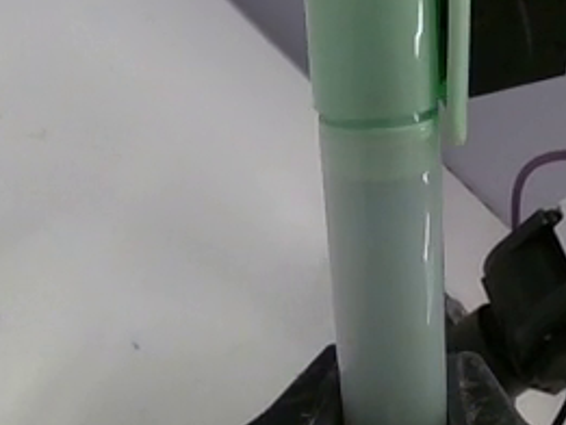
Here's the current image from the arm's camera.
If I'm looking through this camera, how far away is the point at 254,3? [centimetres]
76.7 centimetres
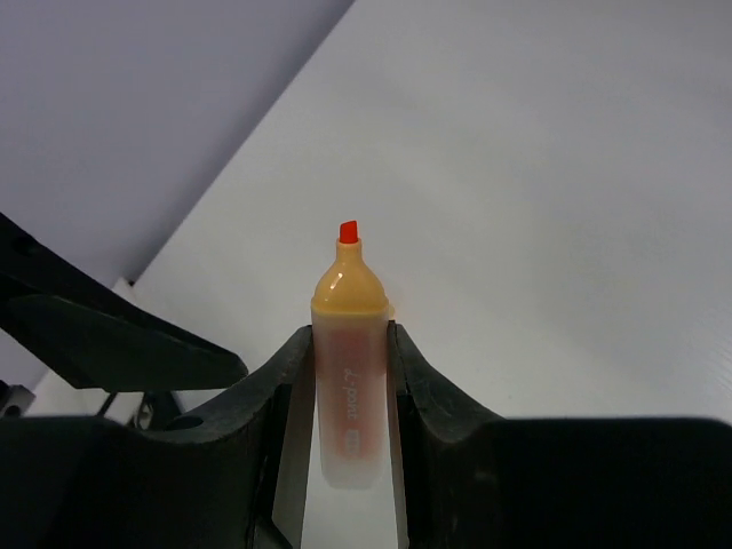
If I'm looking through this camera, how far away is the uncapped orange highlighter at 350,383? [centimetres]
14.6 centimetres
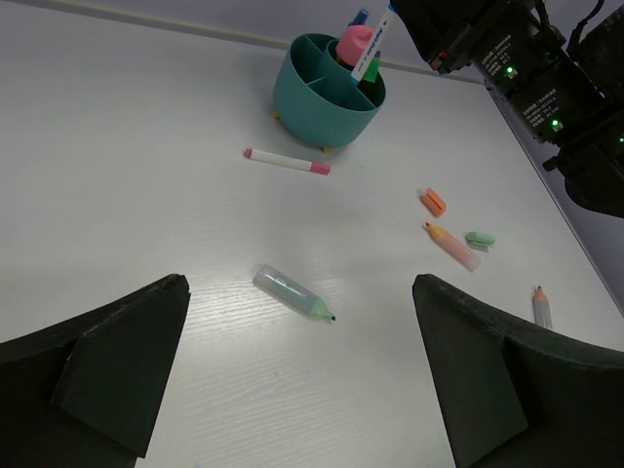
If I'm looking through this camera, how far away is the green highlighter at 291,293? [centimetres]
41.8 centimetres
